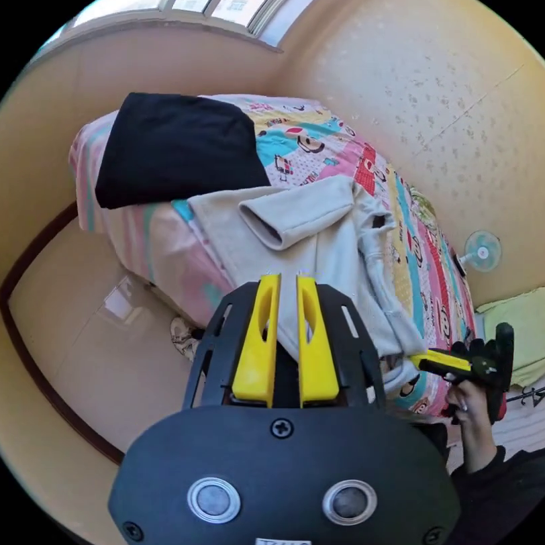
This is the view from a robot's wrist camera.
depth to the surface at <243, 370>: 7 cm
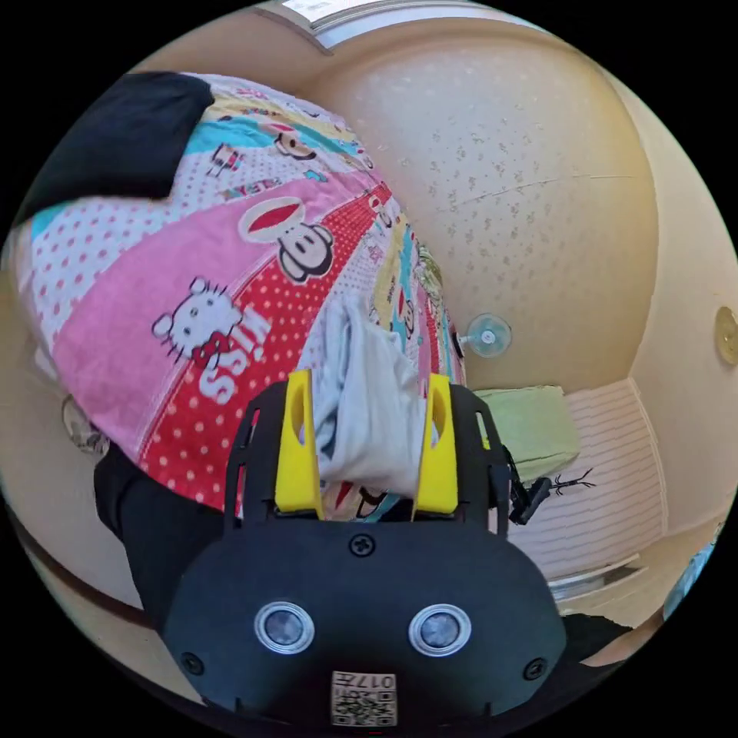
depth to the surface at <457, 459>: 8 cm
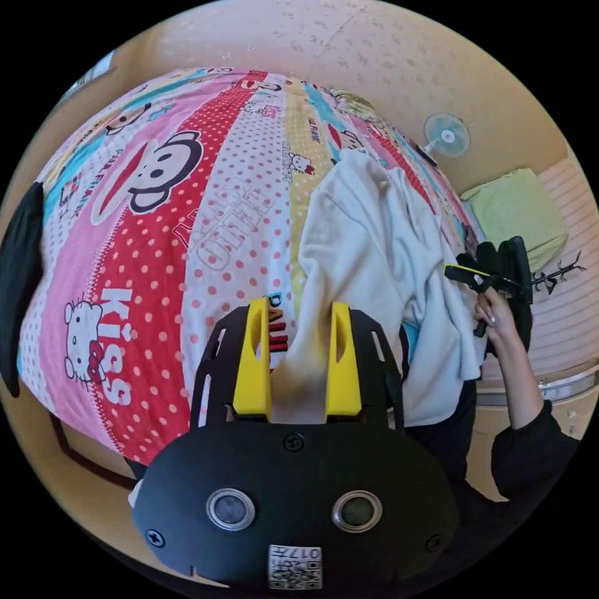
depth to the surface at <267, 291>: 16 cm
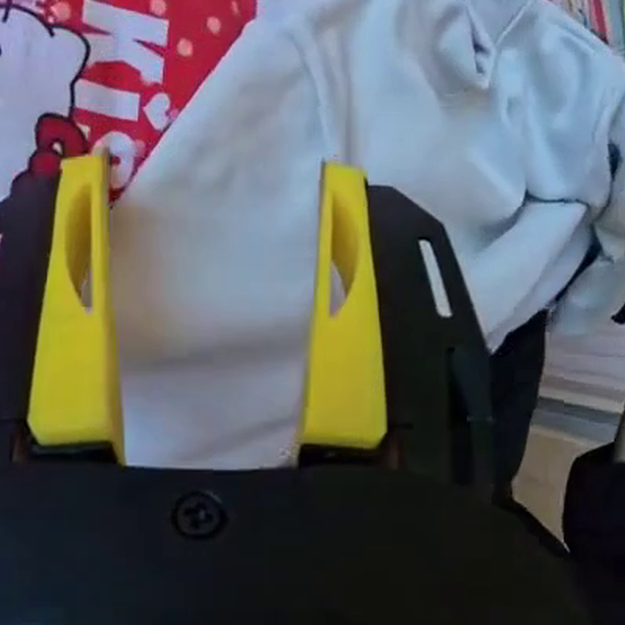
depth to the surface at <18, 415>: 6 cm
